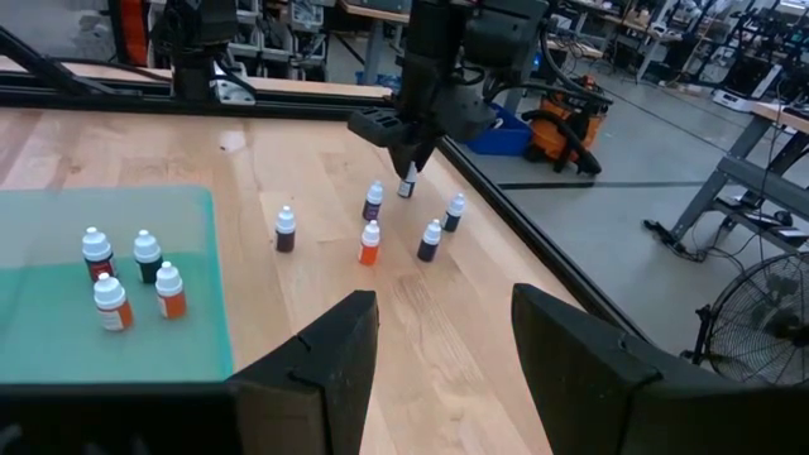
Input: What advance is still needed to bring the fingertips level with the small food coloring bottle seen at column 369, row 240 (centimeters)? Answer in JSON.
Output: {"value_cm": 27.6}
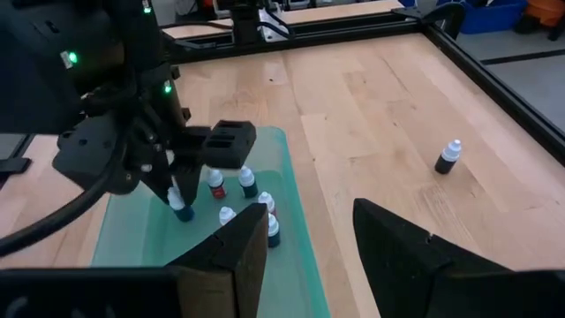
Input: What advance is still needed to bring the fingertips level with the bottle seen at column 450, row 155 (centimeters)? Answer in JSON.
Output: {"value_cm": 21.9}
